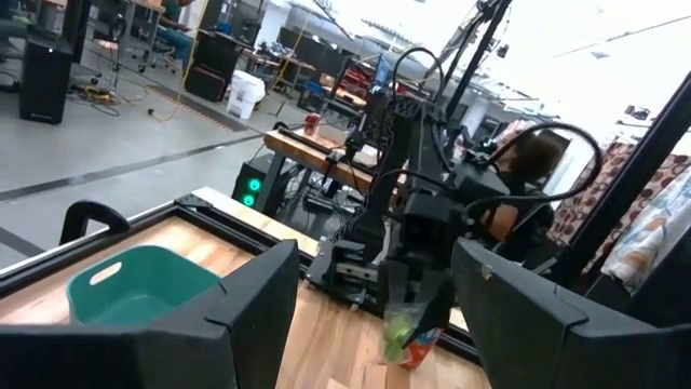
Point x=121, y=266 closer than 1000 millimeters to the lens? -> yes
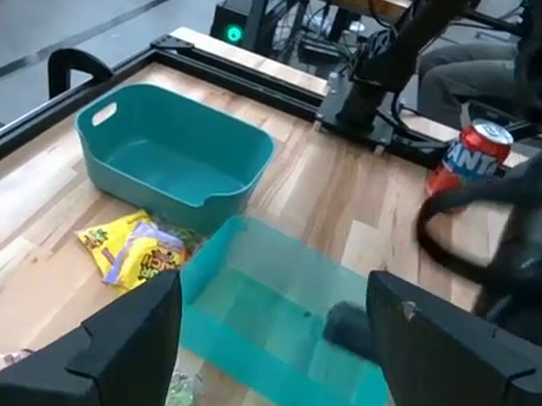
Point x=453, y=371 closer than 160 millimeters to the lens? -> yes
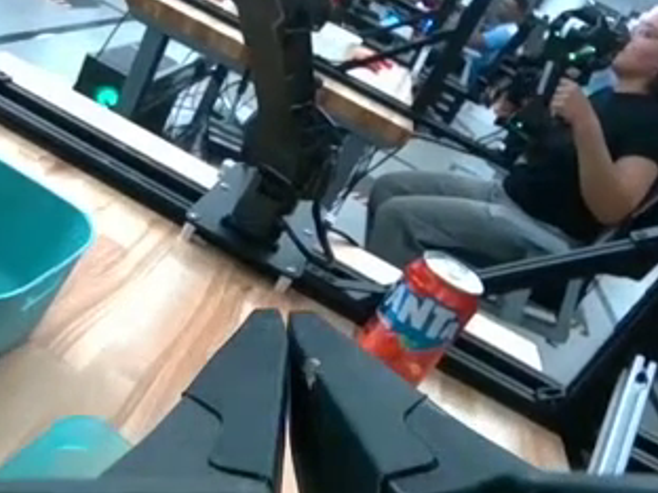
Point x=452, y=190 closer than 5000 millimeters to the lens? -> yes
